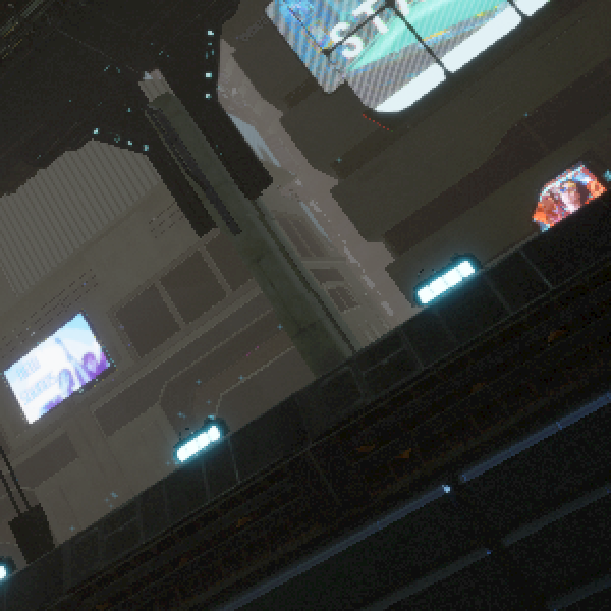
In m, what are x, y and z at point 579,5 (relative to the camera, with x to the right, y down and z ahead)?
(8.35, -9.35, 20.18)

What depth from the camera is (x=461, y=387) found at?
10888mm

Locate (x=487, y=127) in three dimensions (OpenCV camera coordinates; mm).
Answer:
(5372, -5458, 19861)

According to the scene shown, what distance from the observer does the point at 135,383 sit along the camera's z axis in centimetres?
2849

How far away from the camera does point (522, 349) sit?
10.4 metres

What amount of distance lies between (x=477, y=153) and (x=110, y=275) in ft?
54.1

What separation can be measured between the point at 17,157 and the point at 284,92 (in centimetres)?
981

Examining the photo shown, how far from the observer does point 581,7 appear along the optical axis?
18959 millimetres

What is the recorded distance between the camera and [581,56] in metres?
19.1

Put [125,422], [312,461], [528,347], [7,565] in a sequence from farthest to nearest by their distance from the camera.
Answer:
[125,422], [7,565], [312,461], [528,347]

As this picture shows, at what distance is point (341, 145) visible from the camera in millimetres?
21125

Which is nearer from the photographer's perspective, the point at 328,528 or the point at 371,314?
the point at 328,528

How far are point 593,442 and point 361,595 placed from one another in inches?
159

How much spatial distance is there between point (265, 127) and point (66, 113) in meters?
56.6

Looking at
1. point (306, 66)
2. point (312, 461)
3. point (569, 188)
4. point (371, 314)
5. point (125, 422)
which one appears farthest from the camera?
point (371, 314)

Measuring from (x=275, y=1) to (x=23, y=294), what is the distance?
17571mm

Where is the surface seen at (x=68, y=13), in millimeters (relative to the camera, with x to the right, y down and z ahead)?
(-5050, -6228, 12605)

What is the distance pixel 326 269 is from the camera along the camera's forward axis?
32.6 m

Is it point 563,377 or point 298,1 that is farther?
point 298,1

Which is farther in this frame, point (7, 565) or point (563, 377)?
point (7, 565)

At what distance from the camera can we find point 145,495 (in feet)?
42.0

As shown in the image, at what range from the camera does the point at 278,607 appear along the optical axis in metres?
11.1

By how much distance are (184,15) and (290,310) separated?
7489 mm
